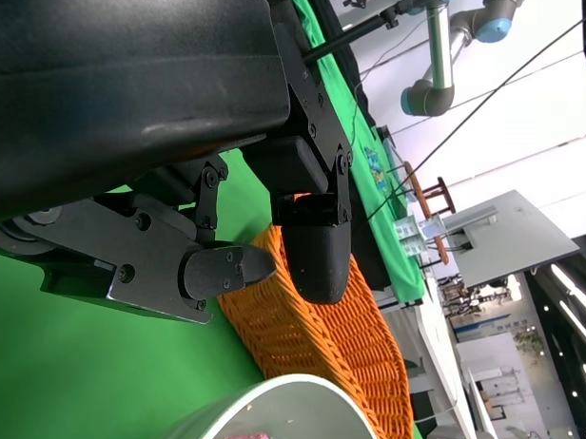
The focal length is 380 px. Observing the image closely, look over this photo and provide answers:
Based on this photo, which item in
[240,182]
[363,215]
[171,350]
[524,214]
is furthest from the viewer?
[524,214]

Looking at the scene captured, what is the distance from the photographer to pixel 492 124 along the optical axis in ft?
5.949

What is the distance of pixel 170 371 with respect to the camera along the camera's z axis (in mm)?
255

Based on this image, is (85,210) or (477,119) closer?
(85,210)

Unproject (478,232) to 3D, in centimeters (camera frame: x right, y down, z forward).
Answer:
(71.2, 5.0, 141.0)

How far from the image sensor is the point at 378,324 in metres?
0.482

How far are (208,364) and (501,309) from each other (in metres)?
5.752

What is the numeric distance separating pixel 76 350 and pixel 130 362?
37 millimetres

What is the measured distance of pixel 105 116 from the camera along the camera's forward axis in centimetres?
6.2

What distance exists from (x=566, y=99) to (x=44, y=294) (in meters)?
2.178

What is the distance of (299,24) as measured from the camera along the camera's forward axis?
801 mm

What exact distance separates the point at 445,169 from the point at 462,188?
0.137 m

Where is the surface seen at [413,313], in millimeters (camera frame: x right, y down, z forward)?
(336, 262, 1027)

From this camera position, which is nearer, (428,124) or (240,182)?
(240,182)

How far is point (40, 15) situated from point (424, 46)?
1935 mm

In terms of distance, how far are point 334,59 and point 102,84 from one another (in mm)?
1038

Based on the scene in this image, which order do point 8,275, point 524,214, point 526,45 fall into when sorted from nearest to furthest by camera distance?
1. point 8,275
2. point 524,214
3. point 526,45

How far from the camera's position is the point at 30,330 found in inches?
7.35

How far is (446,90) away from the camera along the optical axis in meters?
1.352

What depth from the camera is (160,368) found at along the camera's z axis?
249mm

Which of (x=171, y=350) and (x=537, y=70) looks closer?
(x=171, y=350)

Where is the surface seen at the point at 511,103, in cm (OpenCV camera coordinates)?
(105.9, -56.5, 177.1)

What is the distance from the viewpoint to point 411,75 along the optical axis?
5.824 feet
